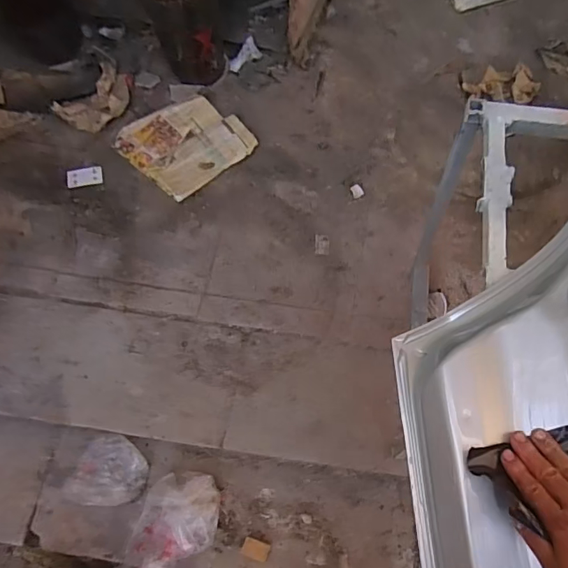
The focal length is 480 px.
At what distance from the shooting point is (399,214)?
54.85 inches

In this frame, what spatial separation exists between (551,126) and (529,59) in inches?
42.77

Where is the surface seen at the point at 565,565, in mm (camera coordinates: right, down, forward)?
(253, 252, 374)

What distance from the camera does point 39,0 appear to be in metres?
1.798

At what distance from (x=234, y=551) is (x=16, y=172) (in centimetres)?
124.8

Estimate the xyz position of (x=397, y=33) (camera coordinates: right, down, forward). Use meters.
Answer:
(0.398, -0.843, 1.731)

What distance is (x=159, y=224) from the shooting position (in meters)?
1.428

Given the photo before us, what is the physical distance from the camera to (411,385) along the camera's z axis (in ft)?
1.848

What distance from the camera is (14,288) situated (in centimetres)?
136.2

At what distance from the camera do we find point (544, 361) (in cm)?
50.6

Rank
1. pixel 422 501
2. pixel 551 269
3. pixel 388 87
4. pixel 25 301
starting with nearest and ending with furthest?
pixel 422 501, pixel 551 269, pixel 25 301, pixel 388 87

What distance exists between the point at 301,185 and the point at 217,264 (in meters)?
0.342

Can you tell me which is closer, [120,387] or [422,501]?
[422,501]

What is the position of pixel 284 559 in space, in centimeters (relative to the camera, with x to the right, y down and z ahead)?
(0.0, 70.3, 114.5)

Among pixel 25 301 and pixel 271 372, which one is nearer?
pixel 271 372

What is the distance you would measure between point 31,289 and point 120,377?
13.67 inches

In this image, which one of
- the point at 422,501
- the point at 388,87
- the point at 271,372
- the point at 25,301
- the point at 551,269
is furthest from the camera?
the point at 388,87

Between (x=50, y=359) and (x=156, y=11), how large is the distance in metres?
0.982

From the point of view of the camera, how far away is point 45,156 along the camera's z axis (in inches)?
62.33

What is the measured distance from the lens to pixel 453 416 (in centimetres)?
50.2

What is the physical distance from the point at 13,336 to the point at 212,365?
50.8 cm

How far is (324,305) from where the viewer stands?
4.221 feet

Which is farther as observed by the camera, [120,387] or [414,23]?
[414,23]
